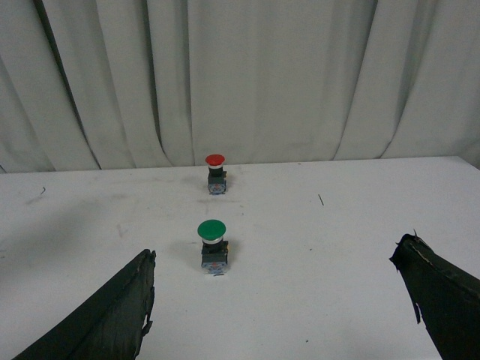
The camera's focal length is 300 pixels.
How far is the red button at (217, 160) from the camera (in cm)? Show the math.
Actual size ≈ 3.7 cm
Edge pixels: (205, 160), (224, 160)
Apparent size = 224 − 205 = 19 px
Depth = focal length × actual size ÷ apparent size = 300 × 3.7 ÷ 19 = 58.4 cm
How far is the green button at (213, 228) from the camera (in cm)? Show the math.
Actual size ≈ 3.6 cm
Edge pixels: (199, 234), (224, 224)
Apparent size = √((224 − 199)² + (234 − 224)²) = 27 px
Depth = focal length × actual size ÷ apparent size = 300 × 3.6 ÷ 27 = 40.0 cm
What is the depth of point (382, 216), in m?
0.538
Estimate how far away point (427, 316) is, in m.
0.088
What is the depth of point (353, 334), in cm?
34.6
